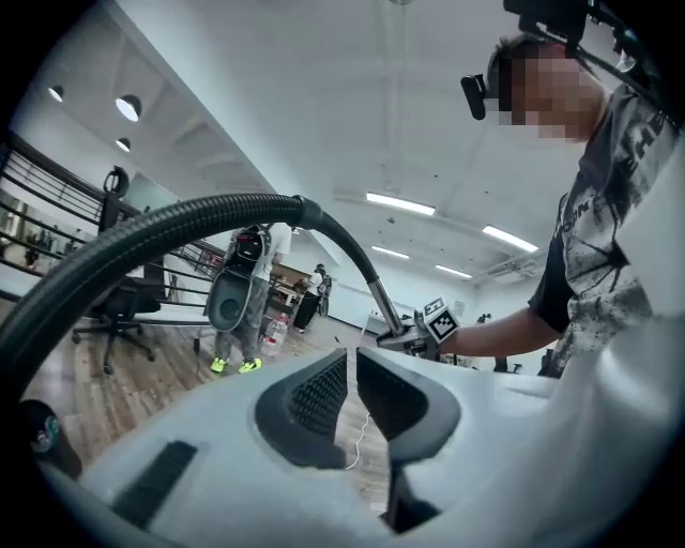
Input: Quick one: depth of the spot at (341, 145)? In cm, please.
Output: That's 265.6 centimetres.
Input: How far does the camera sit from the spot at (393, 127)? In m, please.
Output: Roughly 2.011 metres.
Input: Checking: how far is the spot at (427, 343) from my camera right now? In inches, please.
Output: That's 13.3 inches.
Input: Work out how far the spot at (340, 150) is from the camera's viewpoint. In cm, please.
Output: I'd say 278.0 centimetres.
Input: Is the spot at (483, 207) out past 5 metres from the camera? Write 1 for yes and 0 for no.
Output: 0
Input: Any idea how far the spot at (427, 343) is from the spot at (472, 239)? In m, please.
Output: I get 4.514 metres.
